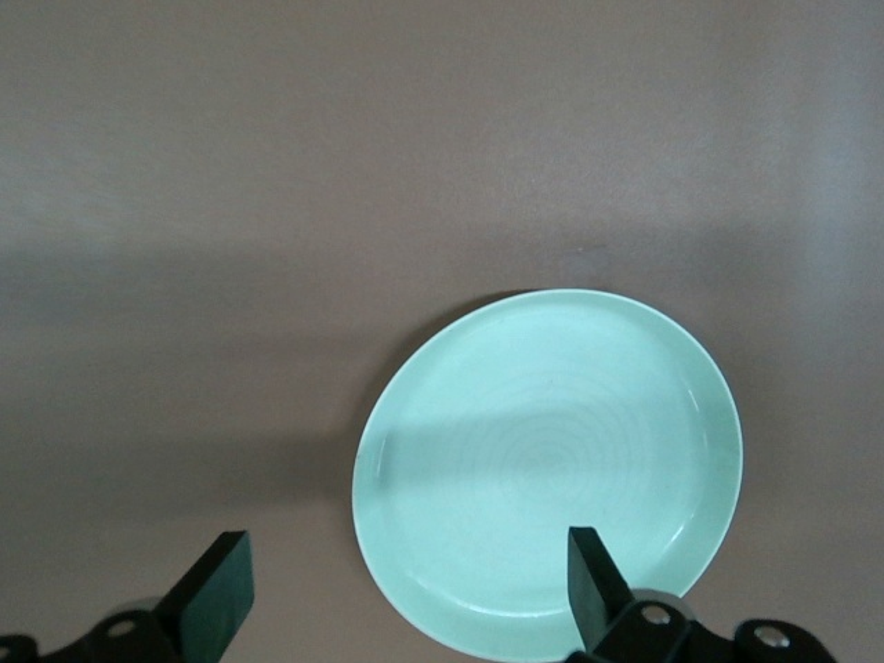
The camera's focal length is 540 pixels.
The green plate at 549,464 left of the gripper? (Y/N)
N.
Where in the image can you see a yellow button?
I don't see a yellow button.
